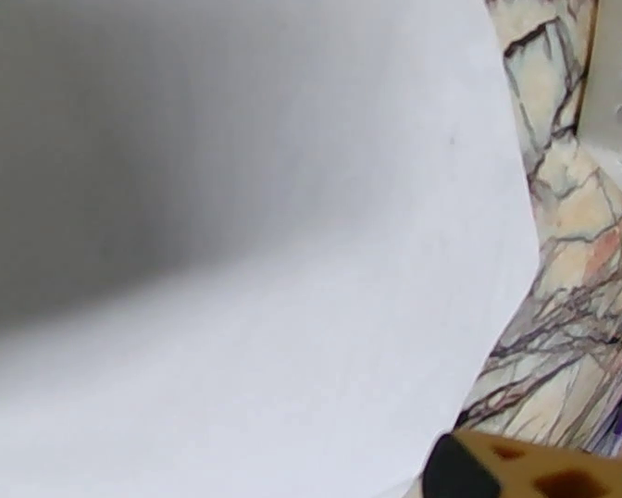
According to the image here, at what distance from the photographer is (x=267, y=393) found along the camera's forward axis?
14.3 cm

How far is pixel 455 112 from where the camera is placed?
16.3 centimetres

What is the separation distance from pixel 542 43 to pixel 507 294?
9.1 cm

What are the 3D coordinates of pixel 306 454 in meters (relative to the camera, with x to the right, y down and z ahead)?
(0.001, 0.056, 0.163)

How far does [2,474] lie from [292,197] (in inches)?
3.17

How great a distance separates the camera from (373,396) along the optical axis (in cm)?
17.6

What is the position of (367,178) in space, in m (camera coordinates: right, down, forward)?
(0.013, -0.016, 0.144)

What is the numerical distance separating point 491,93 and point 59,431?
14.7cm

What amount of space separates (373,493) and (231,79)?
154mm

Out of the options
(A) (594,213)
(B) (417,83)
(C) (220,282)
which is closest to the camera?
(C) (220,282)

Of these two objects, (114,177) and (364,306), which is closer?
(114,177)

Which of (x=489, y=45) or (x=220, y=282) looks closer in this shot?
(x=220, y=282)

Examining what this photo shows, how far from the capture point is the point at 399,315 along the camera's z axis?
0.172 m

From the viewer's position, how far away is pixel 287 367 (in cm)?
14.4

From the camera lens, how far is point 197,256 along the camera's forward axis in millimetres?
116

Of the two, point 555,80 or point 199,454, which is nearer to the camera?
point 199,454

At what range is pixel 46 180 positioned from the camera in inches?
3.57

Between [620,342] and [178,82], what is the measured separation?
1.480 feet

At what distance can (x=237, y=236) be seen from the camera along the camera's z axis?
0.399 feet

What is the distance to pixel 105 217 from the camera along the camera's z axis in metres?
0.100

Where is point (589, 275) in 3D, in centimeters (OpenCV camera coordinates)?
(15.4, 1.9, 30.8)

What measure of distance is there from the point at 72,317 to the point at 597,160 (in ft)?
0.745

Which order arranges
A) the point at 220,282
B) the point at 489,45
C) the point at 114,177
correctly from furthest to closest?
the point at 489,45
the point at 220,282
the point at 114,177
